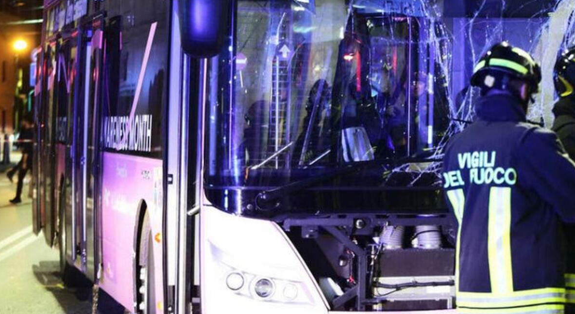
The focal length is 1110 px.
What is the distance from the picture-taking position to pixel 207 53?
5.54 m

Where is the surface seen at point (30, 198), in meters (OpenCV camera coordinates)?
(-5.49, 0.89, 24.28)

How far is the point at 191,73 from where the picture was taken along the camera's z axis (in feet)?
20.2

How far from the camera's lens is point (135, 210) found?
7.66 metres

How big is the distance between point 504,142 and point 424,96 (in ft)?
5.86

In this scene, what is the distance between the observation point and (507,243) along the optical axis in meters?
4.23

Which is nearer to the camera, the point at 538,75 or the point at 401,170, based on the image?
the point at 538,75

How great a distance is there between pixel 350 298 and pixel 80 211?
439 cm

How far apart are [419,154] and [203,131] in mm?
1175

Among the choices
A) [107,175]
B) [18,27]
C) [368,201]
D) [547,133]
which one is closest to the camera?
[547,133]

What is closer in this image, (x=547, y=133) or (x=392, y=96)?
(x=547, y=133)

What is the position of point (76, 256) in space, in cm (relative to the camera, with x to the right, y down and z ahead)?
(-188, 89, 1016)

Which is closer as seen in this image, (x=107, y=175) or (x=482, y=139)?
(x=482, y=139)

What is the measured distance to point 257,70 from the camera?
595 cm

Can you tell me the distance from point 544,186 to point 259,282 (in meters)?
2.24

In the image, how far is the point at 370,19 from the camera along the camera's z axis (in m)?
5.95

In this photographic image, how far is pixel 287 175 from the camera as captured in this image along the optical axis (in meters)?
5.94

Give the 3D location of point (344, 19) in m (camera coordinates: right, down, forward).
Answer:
(0.31, -0.74, 5.94)

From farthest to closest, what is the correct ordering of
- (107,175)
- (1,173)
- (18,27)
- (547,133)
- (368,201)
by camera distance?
(18,27) → (1,173) → (107,175) → (368,201) → (547,133)

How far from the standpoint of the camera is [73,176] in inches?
403

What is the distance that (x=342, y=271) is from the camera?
617 cm

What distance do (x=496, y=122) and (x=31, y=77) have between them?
35.1 metres

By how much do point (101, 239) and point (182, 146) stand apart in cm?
298
